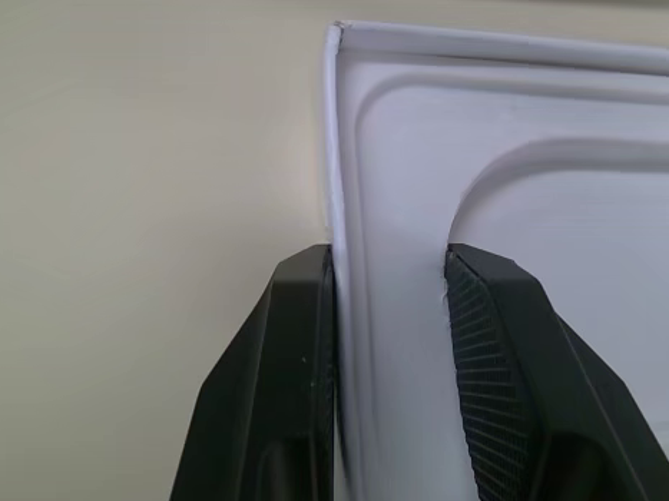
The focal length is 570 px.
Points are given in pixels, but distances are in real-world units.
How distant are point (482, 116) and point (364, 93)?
23 millimetres

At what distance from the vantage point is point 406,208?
0.322 ft

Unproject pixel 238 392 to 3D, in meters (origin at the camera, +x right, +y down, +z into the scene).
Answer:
(-0.011, 0.016, 0.065)

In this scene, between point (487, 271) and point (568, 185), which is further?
point (568, 185)

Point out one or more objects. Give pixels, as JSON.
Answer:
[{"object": "thin white insert", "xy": [573, 311]}]

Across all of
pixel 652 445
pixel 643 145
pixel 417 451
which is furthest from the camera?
pixel 643 145

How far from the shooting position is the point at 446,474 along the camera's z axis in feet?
0.289

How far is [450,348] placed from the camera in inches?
3.68

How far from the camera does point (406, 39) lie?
0.100 metres

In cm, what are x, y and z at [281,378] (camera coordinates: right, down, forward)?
(-0.6, 1.5, 6.5)

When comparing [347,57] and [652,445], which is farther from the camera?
[347,57]

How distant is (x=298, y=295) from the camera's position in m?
0.075

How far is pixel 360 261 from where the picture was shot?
0.303 ft

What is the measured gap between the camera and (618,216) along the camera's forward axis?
4.47 inches

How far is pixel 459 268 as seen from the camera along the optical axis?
0.081 meters
